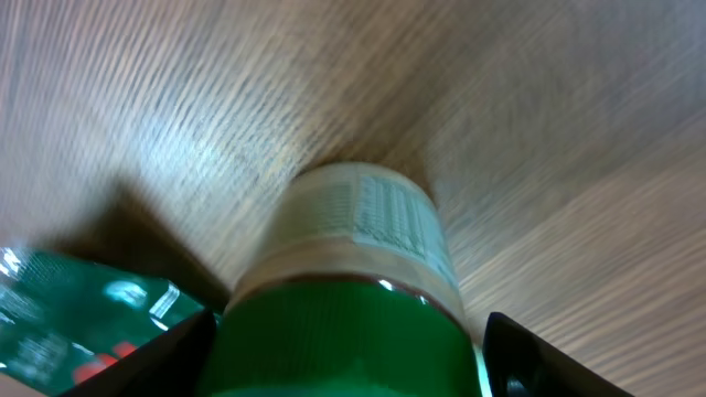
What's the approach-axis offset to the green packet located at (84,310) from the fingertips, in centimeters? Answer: 5.1 centimeters
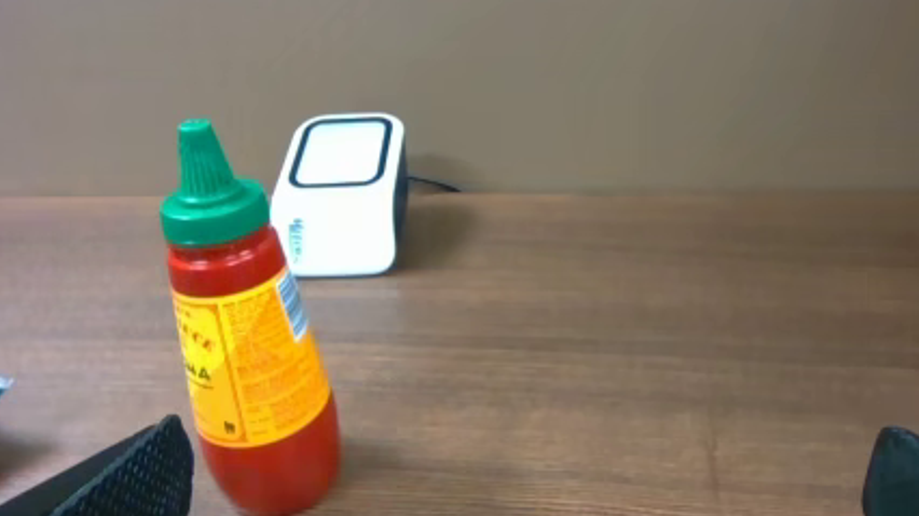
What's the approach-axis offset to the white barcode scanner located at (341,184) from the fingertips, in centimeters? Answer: 40.1 centimeters
